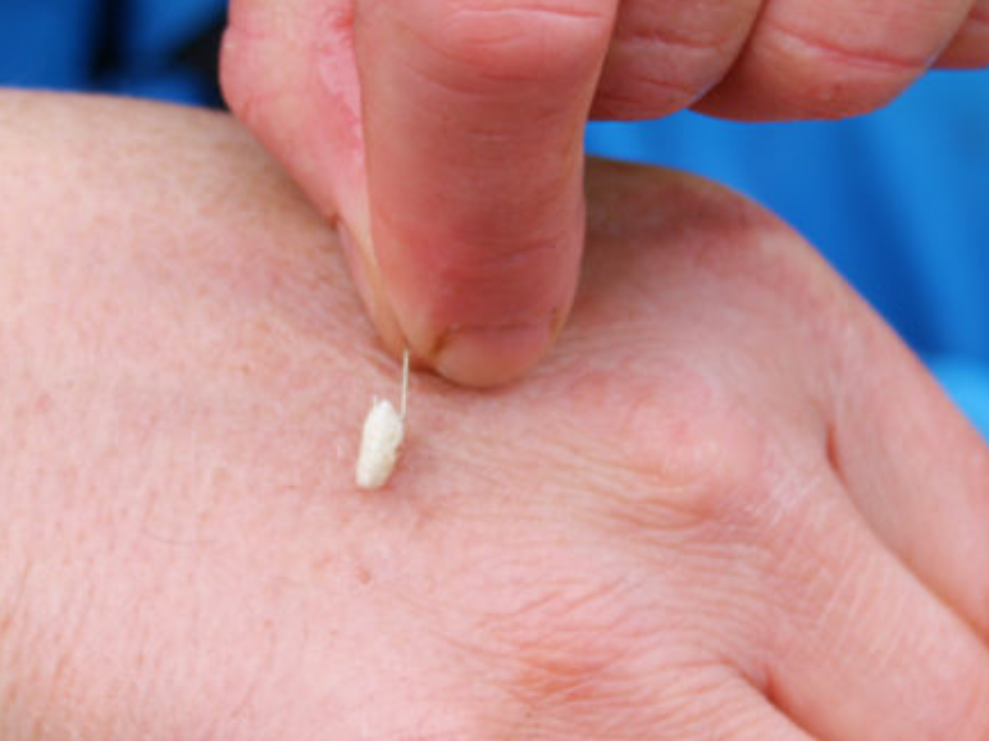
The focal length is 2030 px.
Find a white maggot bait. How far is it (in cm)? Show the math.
Location: (383, 436)
Edges: (368, 486), (406, 352)
Size in pixels = √((406 - 368)² + (486 - 352)²) = 139 px
Real size ≈ 1.3 cm
Depth = focal length · real size / size in pixels = 2030 · 1.3 / 139 = 19.0 cm
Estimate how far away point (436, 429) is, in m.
0.193
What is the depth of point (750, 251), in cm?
20.8
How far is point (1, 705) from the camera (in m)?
0.181
